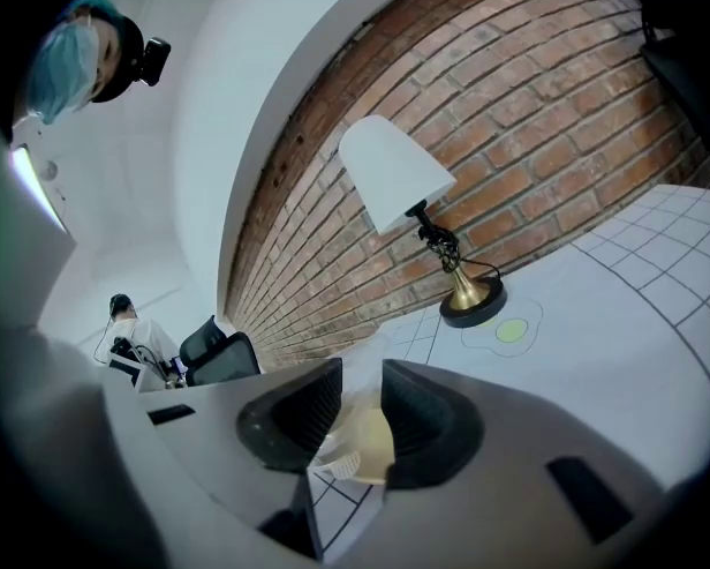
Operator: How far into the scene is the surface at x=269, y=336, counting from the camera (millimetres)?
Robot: 1328
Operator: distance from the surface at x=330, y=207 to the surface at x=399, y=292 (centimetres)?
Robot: 32.4
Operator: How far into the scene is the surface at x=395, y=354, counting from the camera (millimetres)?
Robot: 336
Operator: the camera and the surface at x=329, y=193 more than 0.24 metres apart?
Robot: Yep
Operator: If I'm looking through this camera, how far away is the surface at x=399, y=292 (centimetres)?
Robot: 48.3
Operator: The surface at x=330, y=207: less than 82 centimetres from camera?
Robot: Yep
